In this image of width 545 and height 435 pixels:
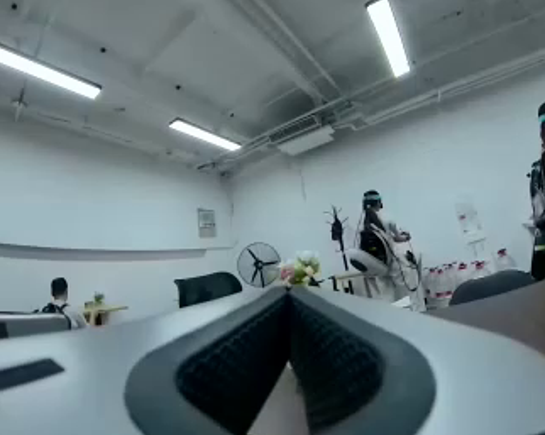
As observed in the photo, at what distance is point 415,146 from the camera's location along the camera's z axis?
310.6 cm

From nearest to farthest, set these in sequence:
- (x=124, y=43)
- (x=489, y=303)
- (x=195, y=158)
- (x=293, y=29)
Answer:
(x=489, y=303)
(x=124, y=43)
(x=293, y=29)
(x=195, y=158)

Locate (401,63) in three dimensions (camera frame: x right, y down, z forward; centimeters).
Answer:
(133.0, -153.5, 209.6)

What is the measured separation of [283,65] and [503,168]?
3.00 meters

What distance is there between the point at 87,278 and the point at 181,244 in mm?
1459

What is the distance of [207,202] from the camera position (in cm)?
451.9

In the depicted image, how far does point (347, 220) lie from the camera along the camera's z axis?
3.67 metres

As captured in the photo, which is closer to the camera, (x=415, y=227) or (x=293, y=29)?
(x=293, y=29)

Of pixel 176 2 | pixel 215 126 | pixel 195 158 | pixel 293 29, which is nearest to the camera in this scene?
pixel 176 2

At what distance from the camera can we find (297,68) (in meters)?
2.63

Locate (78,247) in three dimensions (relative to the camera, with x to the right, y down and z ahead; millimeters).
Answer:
(-2325, 458, 2790)

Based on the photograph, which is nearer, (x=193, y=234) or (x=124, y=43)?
(x=124, y=43)

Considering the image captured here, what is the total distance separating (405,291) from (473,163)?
1.96 meters

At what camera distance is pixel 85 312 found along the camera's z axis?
258.3 cm

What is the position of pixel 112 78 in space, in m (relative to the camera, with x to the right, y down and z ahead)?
(-1.788, -1.411, 2.290)

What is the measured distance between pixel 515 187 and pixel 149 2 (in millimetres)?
4441

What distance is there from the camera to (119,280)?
3.16 metres

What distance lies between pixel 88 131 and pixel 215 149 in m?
1.96

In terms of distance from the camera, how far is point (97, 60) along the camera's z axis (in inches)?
84.02

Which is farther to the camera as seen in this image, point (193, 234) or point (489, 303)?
point (193, 234)

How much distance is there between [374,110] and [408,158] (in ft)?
2.71

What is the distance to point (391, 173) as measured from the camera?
3307mm

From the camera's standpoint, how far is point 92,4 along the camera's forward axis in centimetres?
153.7
